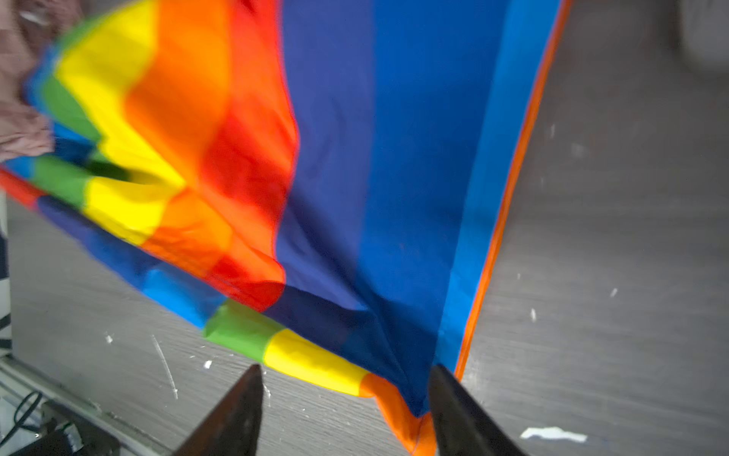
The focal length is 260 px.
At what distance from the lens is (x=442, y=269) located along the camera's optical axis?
0.18 meters

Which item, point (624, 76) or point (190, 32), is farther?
point (190, 32)

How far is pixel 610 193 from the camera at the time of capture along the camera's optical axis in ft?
0.47

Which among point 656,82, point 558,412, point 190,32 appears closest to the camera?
point 656,82

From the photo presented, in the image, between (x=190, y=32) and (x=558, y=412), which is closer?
(x=558, y=412)

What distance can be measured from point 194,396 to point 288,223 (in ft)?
0.80

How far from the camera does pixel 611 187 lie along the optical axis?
0.474 ft

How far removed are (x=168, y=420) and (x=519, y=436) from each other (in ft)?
1.23

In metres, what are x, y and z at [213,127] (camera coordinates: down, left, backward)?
(-0.073, 0.107, -0.196)

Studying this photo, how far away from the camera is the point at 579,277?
0.496 feet

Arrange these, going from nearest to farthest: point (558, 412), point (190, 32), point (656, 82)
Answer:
point (656, 82) < point (558, 412) < point (190, 32)

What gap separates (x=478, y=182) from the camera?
16.8 cm

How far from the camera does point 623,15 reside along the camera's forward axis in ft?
0.46

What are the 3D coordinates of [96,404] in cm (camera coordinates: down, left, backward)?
(24.3, 38.1, -37.7)

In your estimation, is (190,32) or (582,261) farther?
(190,32)

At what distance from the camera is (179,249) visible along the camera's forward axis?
0.733 ft

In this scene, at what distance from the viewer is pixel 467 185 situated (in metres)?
0.17

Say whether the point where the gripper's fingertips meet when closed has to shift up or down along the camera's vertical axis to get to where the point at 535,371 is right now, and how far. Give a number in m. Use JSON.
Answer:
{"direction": "down", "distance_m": 0.033}

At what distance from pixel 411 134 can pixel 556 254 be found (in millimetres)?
113

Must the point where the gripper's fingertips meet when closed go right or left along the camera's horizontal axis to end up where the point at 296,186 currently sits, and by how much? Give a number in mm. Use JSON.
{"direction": "left", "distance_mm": 42}

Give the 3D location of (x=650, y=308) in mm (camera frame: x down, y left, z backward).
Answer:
(40, -163, -139)

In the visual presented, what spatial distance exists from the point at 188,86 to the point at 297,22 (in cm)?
9.4

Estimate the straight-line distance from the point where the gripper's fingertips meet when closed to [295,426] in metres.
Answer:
0.19

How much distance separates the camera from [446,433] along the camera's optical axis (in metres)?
0.08

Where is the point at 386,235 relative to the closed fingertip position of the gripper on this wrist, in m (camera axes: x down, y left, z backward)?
(-0.046, -0.025, -0.090)

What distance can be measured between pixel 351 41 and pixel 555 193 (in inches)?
6.23

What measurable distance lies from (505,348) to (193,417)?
334mm
